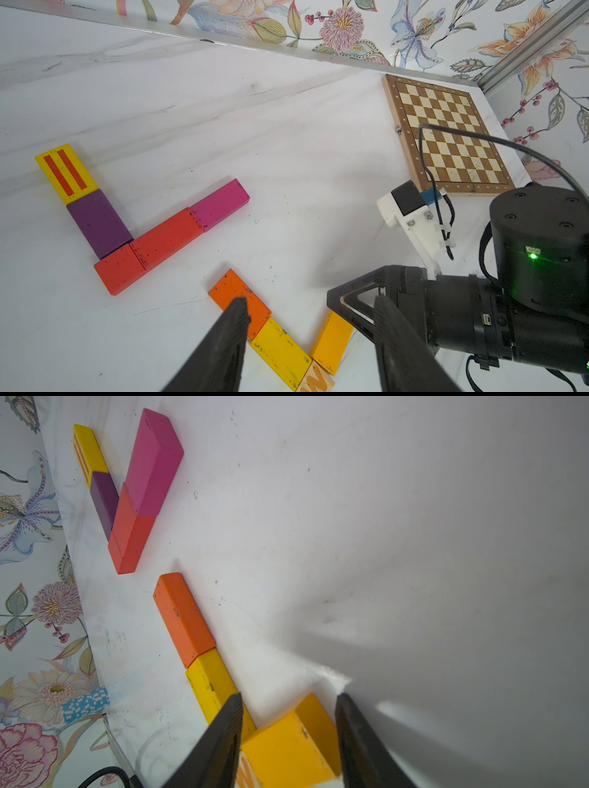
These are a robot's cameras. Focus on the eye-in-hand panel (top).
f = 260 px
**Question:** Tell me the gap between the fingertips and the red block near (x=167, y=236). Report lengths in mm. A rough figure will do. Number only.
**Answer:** 216

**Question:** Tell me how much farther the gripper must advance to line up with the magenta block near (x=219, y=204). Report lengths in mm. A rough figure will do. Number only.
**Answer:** 178

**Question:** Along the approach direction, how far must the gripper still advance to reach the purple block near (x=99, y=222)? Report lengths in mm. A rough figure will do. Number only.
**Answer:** 132

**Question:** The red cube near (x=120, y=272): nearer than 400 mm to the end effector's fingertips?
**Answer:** yes

